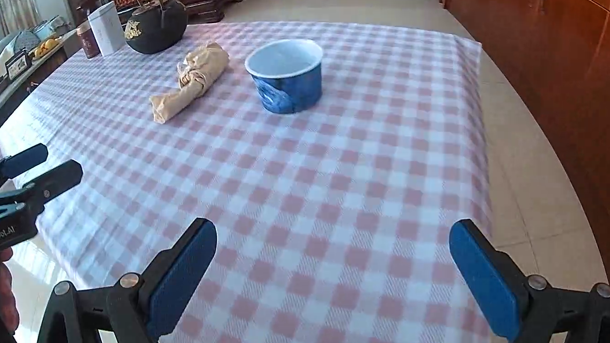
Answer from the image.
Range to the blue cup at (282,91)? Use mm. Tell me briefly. The blue cup at (282,91) has a depth from the camera of 266 millimetres.
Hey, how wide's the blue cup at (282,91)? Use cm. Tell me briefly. The breadth of the blue cup at (282,91) is about 6.8 centimetres.
